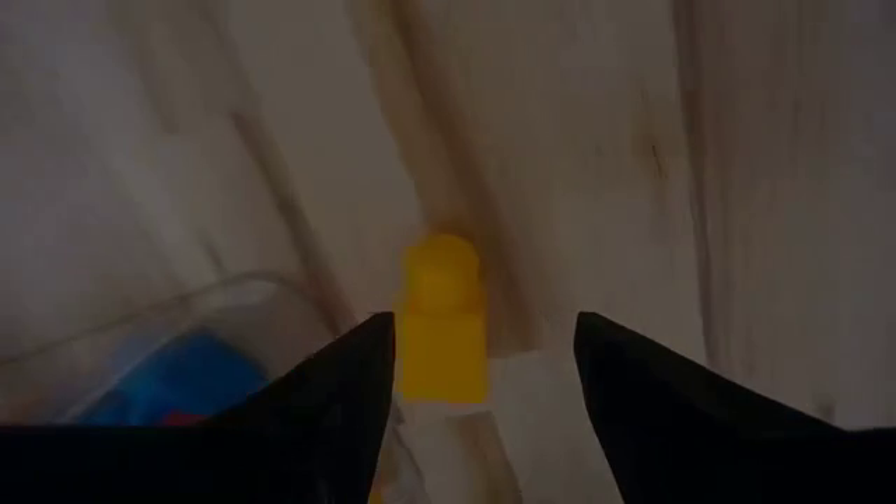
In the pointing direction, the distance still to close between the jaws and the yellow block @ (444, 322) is 1.6 inches.
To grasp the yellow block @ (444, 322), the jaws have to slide left.
